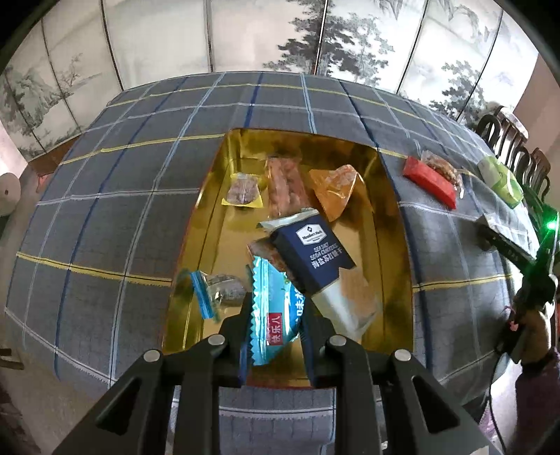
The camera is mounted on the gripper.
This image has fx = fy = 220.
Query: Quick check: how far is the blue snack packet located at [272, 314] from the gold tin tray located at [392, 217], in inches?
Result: 6.0 inches
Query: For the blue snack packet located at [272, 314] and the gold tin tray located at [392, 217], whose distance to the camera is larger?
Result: the gold tin tray
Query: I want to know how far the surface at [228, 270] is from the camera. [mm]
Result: 189 millimetres
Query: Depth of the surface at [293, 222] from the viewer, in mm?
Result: 181 millimetres
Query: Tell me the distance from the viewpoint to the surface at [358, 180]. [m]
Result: 0.196 metres
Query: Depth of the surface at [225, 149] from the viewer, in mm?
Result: 210 millimetres
